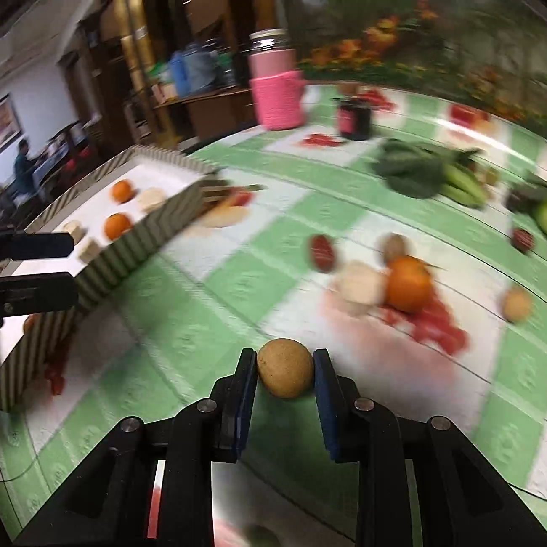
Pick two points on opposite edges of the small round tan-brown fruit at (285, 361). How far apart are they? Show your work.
Real span: about 2.7 cm
Endpoints: (285, 338), (285, 399)
Span in pixels = 399 - 338 = 61 px
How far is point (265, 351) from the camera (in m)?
0.11
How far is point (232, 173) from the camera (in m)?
0.28
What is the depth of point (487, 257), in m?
0.16
